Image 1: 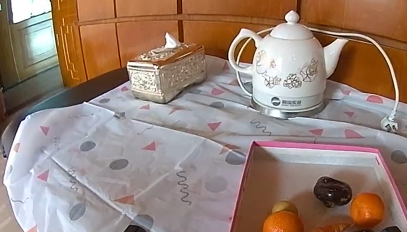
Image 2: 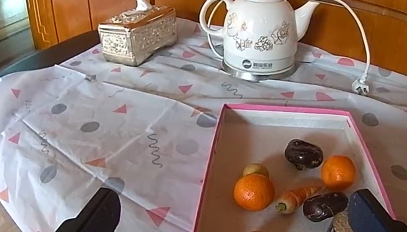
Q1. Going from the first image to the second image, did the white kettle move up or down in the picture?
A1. up

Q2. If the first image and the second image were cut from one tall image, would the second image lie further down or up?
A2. down

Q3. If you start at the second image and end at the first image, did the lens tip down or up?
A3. up

